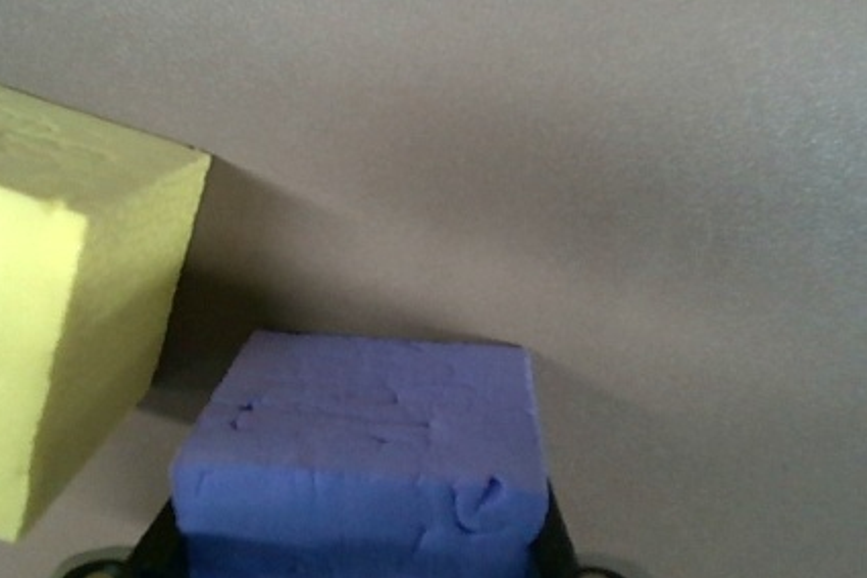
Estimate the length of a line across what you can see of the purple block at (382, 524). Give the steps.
Actual size ≈ 5.9 cm
Opposite edges: (180, 524), (539, 524)
Size in the image = 539 - 180 = 359 px
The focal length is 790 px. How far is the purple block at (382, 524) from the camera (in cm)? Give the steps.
Distance = focal length × actual size / size in the image = 790 × 5.9 / 359 = 13.0 cm
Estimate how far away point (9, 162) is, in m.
0.126
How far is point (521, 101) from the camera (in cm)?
16.6
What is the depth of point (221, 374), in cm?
18.5
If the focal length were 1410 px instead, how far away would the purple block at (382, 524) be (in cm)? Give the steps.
Distance = focal length × actual size / size in the image = 1410 × 5.9 / 359 = 23.2 cm
